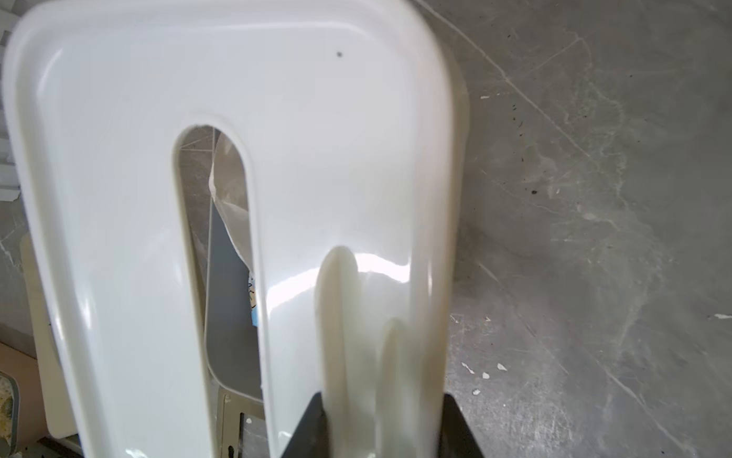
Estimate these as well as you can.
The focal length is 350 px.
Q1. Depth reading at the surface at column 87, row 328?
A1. 12.6 cm

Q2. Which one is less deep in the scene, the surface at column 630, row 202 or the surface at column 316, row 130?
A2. The surface at column 316, row 130

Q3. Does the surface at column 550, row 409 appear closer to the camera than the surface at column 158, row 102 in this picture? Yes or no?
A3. No

